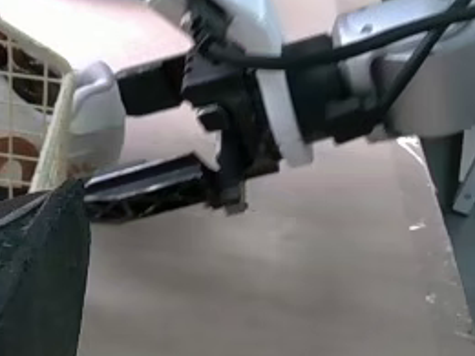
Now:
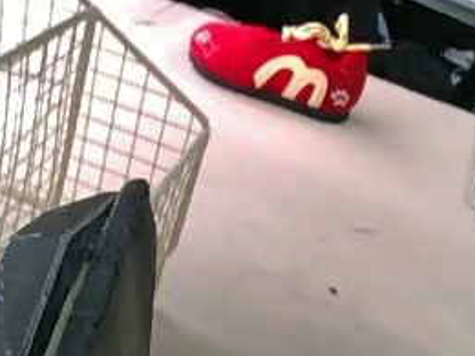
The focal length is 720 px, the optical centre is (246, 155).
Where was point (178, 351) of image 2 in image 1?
[97, 335]
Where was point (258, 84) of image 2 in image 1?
out of view
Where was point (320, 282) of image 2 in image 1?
hidden
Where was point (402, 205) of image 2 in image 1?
hidden
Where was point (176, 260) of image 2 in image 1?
hidden
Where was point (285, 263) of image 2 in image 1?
hidden
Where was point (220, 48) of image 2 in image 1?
out of view
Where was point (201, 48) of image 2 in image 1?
out of view
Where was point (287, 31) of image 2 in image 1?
out of view
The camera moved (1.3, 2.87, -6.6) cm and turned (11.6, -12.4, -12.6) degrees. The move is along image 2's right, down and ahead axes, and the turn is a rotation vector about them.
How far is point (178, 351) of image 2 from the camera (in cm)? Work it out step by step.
Match in image 1: (97, 335)
Lens distortion: small
Without the rotation = (97, 335) rotated by (-11.6, 12.4, 12.6) degrees = (196, 470)
Shift in y = 470 − 351 = 119 px
Pixels from centre = 470 − 155 = 315 px
Depth = (focal length × move down − pixels from centre × move ahead) ÷ shift = (720 × 2.87 − 315 × (-6.6)) ÷ 119 = (2066.4 − (-2079)) ÷ 119 = 4145.4 ÷ 119 = 34.8 cm
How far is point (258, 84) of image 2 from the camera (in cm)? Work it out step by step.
Match in image 1: out of view, so can't triangulate
Depth ≈ 60.4 cm
